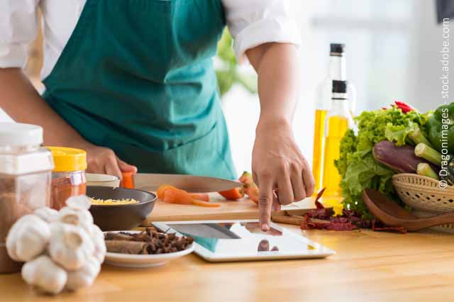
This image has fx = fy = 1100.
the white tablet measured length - 0.26 m
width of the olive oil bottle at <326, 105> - 0.07 m
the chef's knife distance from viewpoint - 1.97 m
